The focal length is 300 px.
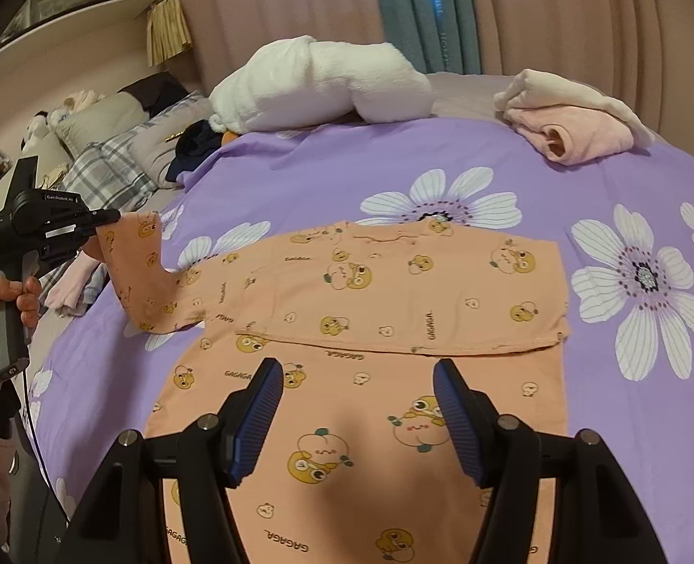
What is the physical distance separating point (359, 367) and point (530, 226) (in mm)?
269

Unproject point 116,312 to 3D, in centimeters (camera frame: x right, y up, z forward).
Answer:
(-38.5, -4.8, 38.0)

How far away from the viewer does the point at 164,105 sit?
96.9 centimetres

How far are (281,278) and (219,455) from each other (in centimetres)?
26.6

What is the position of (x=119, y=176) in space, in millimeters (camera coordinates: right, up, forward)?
(-749, 349, 709)

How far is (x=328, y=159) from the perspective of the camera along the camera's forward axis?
51.5 centimetres

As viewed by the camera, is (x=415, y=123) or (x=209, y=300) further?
(x=415, y=123)

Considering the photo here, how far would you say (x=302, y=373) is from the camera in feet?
0.780

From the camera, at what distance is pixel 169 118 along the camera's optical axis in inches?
31.86

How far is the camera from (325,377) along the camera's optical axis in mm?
231

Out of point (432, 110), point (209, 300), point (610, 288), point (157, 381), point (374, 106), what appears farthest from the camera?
point (432, 110)

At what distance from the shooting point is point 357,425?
0.642ft

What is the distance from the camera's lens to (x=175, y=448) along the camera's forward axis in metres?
0.066

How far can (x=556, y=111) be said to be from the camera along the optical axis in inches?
12.86

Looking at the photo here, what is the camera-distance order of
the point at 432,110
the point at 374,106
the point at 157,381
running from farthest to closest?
the point at 432,110, the point at 374,106, the point at 157,381

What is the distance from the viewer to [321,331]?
0.860 ft

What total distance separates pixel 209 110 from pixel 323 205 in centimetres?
73.2

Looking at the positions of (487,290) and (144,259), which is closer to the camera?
(487,290)

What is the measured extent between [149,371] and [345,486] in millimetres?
258

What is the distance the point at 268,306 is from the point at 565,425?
0.288 metres

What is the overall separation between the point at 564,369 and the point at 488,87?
2.863 ft

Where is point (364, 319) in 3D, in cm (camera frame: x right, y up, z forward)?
(1.5, -3.3, 26.3)

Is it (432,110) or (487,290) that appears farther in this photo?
(432,110)
